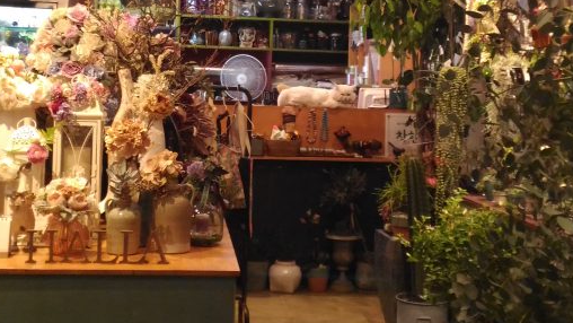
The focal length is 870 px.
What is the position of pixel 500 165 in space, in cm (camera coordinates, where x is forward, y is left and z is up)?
(276, -67, -1)

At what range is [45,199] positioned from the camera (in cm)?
276

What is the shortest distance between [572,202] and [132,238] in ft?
4.34

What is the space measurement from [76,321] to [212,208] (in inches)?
29.0

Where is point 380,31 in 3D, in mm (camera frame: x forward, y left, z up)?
(4752, -518, 718)

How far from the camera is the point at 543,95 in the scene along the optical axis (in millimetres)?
2501

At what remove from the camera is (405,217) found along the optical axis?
16.0 ft

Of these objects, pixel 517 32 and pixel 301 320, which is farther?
pixel 301 320

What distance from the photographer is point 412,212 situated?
4697 mm

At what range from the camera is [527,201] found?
2.64 m

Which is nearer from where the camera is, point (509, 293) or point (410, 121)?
point (509, 293)

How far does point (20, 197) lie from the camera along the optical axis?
2.85m

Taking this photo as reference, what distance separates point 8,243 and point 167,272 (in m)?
0.53

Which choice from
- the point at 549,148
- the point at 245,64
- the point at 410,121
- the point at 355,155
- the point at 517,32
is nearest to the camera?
the point at 549,148

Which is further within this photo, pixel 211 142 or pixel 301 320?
pixel 301 320

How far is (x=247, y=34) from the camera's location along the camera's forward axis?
8214 millimetres

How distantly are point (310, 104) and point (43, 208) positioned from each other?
363 cm

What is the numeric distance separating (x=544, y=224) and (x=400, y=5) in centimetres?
236

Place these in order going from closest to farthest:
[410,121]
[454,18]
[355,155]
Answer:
1. [454,18]
2. [410,121]
3. [355,155]

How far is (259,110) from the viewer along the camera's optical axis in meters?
6.18

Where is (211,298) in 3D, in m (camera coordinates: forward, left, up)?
(2.68, 0.23, -0.42)

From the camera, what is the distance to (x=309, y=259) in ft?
20.3

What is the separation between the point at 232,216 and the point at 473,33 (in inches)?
104
